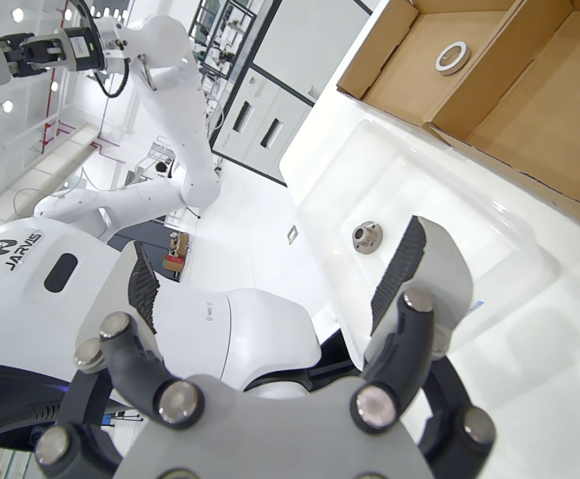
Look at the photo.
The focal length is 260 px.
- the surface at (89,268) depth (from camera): 37 centimetres
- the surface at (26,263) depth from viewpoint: 31 centimetres
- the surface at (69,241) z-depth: 37 centimetres
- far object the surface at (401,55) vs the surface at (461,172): the surface at (401,55)
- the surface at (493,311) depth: 27 centimetres
